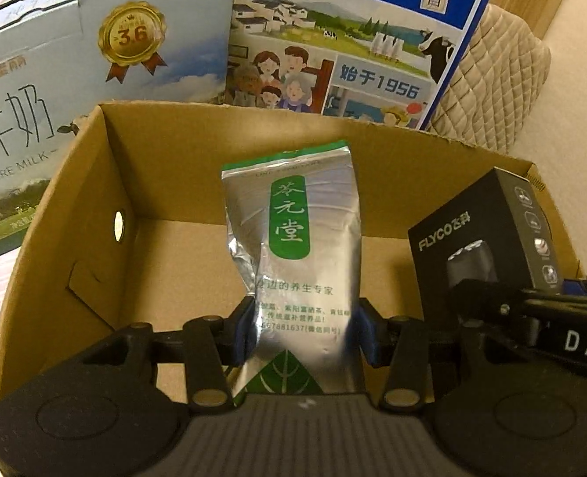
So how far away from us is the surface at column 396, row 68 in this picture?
249 mm
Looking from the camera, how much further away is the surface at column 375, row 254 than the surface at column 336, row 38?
56 mm
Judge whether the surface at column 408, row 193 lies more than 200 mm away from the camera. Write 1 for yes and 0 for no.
1
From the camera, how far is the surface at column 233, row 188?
162 mm
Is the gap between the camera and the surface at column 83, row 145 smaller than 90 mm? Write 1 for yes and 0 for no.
0
